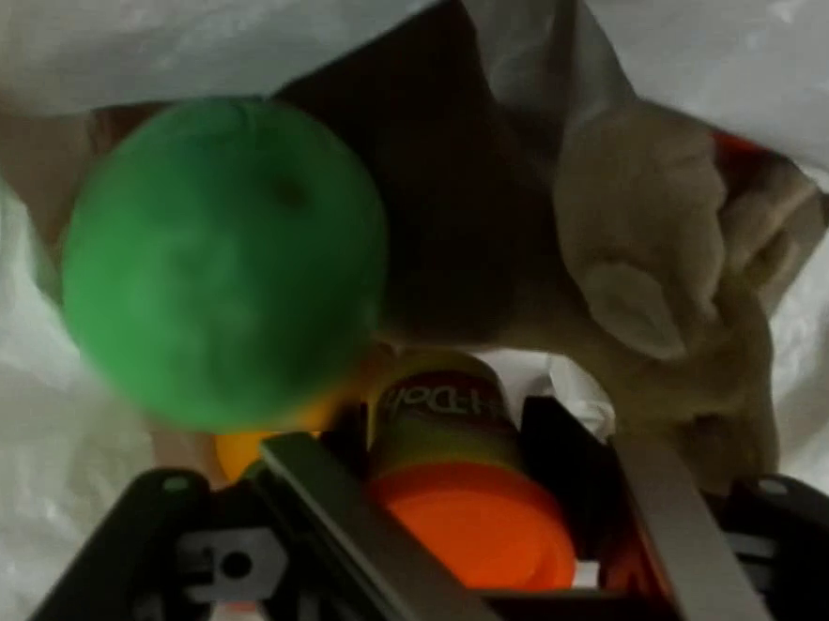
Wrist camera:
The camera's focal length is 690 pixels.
- If I flick the green ball at pixel (225, 254) sideways toward whichever left-or-right border of the image is farthest, does it go right or left? Answer in JSON.
- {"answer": "right"}
- Along the camera's left-right direction, which way would the orange lid at pixel (480, 514) have to move to get farther from the green ball at pixel (225, 254): left or right? Answer in JSON.
- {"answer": "right"}
